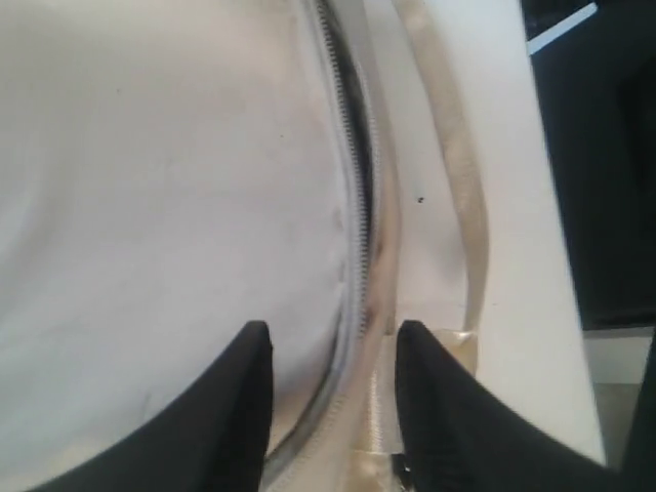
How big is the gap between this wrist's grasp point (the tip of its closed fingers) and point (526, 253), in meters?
0.228

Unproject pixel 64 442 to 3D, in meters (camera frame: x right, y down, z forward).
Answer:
(-0.123, 0.103, 0.239)

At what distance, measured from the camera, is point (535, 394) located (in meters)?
0.308

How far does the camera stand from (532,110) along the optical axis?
0.316 m

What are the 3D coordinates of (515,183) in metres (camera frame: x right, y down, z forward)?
(0.117, -0.024, 0.314)

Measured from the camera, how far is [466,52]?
0.323 meters

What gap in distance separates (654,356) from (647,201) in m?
0.142

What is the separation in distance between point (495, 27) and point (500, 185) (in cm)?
10.1

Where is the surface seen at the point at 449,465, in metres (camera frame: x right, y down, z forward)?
(0.023, 0.045, 0.094)

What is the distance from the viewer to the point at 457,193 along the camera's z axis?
12.33 inches

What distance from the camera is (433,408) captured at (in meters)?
0.104

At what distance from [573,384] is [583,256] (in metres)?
0.299

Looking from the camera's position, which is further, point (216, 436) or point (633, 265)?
point (633, 265)

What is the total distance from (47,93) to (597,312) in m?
0.583

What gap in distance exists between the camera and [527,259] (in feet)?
1.024

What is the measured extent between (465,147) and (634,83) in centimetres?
27.0

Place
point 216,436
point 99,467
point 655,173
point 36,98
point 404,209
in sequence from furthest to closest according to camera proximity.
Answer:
point 655,173 → point 404,209 → point 36,98 → point 216,436 → point 99,467

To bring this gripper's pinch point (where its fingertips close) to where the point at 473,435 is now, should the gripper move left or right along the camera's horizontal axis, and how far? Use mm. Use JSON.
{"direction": "right", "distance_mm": 21}

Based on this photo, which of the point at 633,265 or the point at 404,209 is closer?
the point at 404,209

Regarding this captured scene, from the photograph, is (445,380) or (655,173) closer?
(445,380)

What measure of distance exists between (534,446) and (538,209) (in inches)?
10.49

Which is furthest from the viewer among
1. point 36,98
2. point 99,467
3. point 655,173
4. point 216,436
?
point 655,173

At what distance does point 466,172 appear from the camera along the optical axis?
31.3 centimetres

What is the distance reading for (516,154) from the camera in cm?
31.5

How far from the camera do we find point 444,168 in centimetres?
31.8

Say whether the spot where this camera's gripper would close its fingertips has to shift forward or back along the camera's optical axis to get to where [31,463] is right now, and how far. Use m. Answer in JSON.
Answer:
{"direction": "forward", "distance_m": 0.120}

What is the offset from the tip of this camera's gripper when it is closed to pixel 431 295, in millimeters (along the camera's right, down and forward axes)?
(63, 13, 193)
